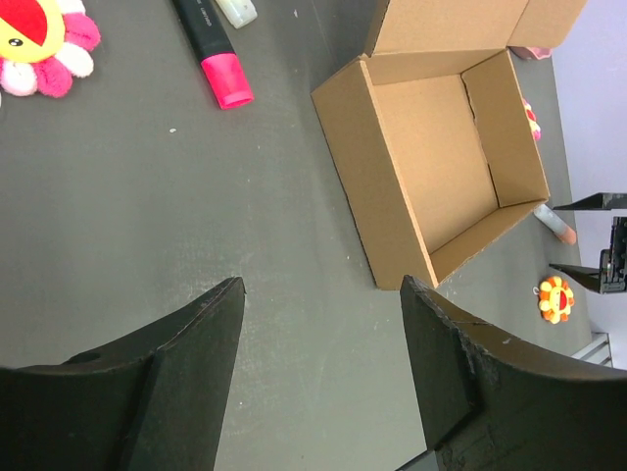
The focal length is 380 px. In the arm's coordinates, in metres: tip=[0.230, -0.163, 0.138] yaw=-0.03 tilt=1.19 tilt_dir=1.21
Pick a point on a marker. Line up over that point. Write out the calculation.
Marker: at (210, 43)
Spot straight below the gripper: (200, 295)
Offset right in the image ~ -0.013 m (measured in the arm's xy plane; from this camera angle, the point appears right of the landing spot)
Offset up in the image ~ 0.163 m
Image right, in the arm's axes = (cos(yaw), sin(yaw)) = (cos(-0.03), sin(-0.03)) = (1.000, -0.030)
Image up, in the arm's axes = (-sin(yaw), cos(yaw)) = (0.030, 1.000)
Move = offset right * image right + offset up * image up = -0.013 * (1.000, -0.030) + 0.163 * (0.030, 1.000) = (-0.008, 0.163) m
New position = tip + move = (0.230, -0.163) + (-0.008, 0.163) = (0.222, 0.000) m
Length of the move = sqrt((-0.008)**2 + 0.163**2) = 0.163 m
Lined up to begin with (within 0.02 m)? 0.163 >= 0.02, so no
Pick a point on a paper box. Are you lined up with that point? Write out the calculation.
Paper box: at (423, 118)
Spot straight below the gripper: (200, 295)
Offset right in the image ~ 0.233 m
Offset up in the image ~ 0.198 m
Image right, in the arm's axes = (cos(yaw), sin(yaw)) = (cos(-0.03), sin(-0.03)) = (1.000, -0.030)
Image up, in the arm's axes = (-sin(yaw), cos(yaw)) = (0.030, 1.000)
Move = offset right * image right + offset up * image up = 0.233 * (1.000, -0.030) + 0.198 * (0.030, 1.000) = (0.239, 0.191) m
New position = tip + move = (0.230, -0.163) + (0.239, 0.191) = (0.469, 0.028) m
Length of the move = sqrt(0.239**2 + 0.191**2) = 0.306 m
Lined up (within 0.02 m)? 0.306 >= 0.02, so no
